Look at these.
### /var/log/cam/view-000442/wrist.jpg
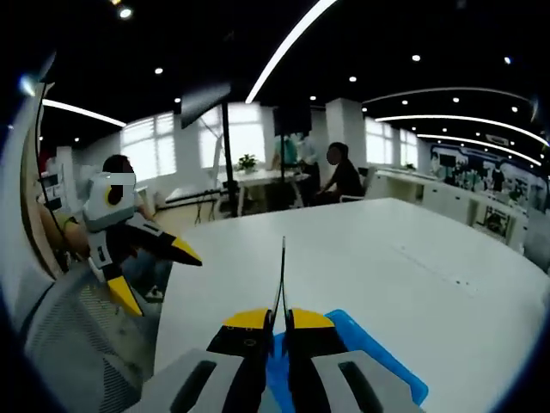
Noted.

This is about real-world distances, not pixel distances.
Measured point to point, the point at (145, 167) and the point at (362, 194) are 4.44 meters apart.
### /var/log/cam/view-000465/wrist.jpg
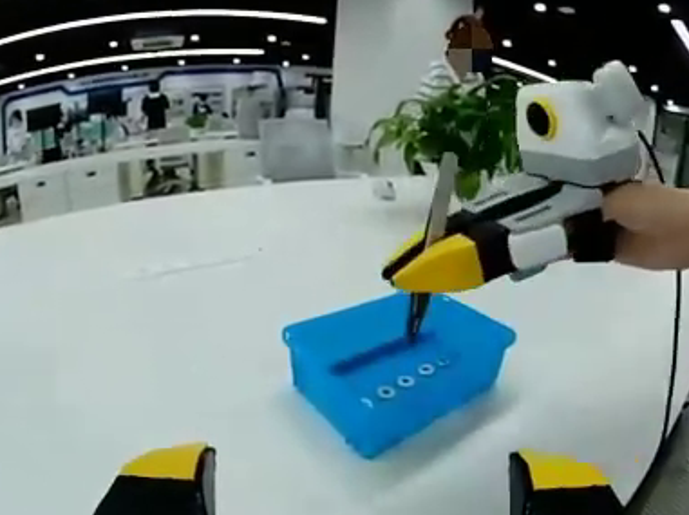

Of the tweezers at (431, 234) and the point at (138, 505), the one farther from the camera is the tweezers at (431, 234).
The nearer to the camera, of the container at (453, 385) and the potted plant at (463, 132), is the container.
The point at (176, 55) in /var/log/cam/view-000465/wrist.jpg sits 4.54 meters from the camera.
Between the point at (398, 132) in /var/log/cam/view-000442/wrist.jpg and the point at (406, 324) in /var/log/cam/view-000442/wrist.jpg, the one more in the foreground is the point at (406, 324) in /var/log/cam/view-000442/wrist.jpg.
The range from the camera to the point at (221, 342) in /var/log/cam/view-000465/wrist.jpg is 0.38 meters.
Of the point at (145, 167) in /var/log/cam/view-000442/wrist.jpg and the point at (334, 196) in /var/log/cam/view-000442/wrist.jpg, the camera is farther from the point at (145, 167) in /var/log/cam/view-000442/wrist.jpg.
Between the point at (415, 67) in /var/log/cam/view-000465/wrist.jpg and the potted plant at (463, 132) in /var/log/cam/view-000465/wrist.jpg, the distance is 2.69 meters.
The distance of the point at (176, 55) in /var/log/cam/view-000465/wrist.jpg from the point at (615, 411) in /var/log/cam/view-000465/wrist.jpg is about 5.90 meters.
